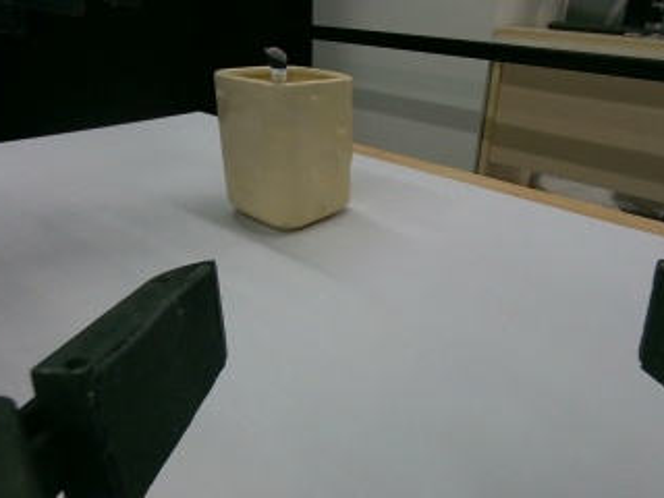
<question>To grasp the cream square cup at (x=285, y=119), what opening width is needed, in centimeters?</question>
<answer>9.6</answer>
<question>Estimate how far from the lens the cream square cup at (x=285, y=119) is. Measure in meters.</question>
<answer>0.300</answer>
